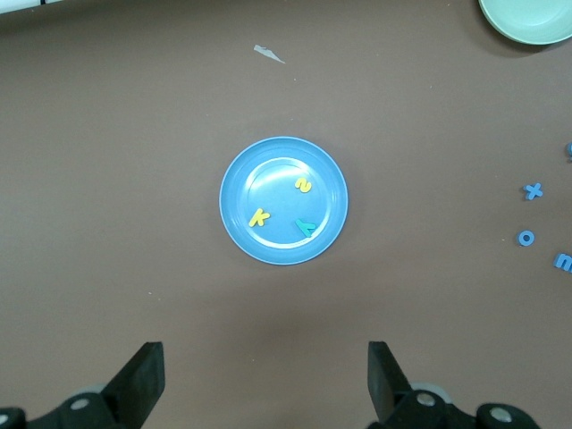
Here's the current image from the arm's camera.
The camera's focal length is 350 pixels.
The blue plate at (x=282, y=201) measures 20 centimeters across.
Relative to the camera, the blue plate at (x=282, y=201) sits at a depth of 55 centimeters.
